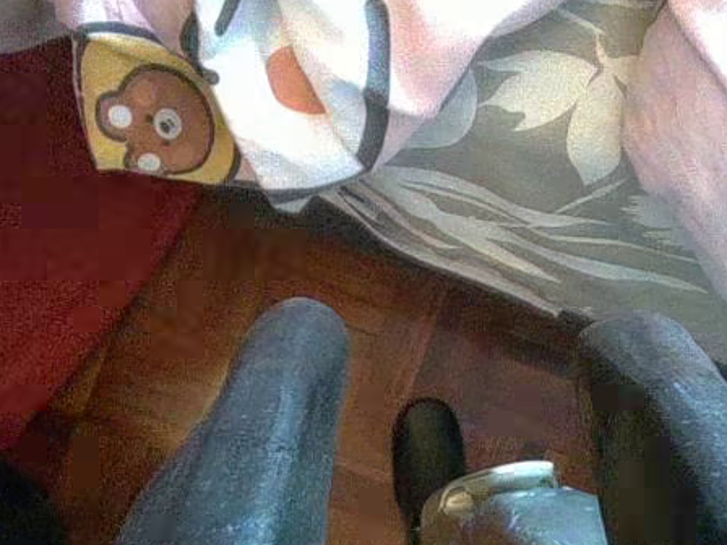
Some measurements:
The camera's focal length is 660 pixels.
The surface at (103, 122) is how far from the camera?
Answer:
24.3 cm
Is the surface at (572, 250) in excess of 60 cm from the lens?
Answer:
No
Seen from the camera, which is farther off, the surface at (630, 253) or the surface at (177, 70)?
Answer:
The surface at (630, 253)
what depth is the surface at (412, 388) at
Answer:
63.8 cm
